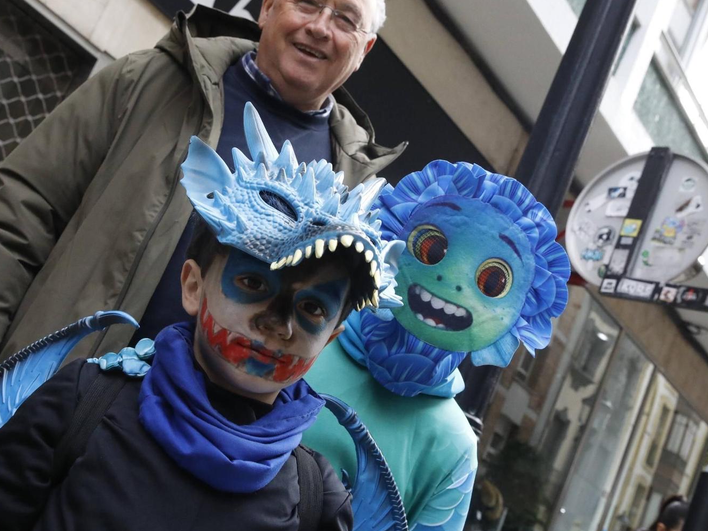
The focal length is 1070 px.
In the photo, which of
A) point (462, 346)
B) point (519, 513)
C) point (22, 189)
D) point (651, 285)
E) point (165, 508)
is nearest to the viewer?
point (165, 508)

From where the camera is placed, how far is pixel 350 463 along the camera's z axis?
82.6 inches

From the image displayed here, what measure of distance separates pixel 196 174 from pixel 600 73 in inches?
124

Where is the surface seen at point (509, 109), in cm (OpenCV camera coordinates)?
(141, -142, 984)

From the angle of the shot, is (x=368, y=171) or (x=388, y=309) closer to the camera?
(x=388, y=309)

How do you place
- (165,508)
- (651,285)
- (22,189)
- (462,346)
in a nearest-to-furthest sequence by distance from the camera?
1. (165,508)
2. (462,346)
3. (22,189)
4. (651,285)

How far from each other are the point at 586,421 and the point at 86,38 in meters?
8.14

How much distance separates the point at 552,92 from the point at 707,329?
10692mm

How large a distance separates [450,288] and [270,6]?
1.15 m

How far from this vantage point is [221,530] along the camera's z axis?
161 cm

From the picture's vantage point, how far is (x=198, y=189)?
1725 millimetres

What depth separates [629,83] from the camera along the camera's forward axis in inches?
399

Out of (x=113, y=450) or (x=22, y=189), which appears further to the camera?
(x=22, y=189)

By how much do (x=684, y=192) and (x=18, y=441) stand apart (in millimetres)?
7260

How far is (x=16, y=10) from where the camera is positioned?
6200 mm

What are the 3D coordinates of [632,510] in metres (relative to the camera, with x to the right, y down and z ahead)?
(3.68, 3.25, 14.43)

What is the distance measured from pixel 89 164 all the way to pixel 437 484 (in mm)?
1181

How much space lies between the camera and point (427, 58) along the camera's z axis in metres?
8.70

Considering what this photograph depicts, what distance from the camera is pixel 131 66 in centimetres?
274

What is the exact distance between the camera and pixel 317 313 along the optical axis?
5.57 ft

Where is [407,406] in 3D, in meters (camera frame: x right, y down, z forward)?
(0.11, 0.29, 2.20)

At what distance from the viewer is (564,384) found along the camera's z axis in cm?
1198

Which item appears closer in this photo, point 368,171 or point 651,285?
point 368,171
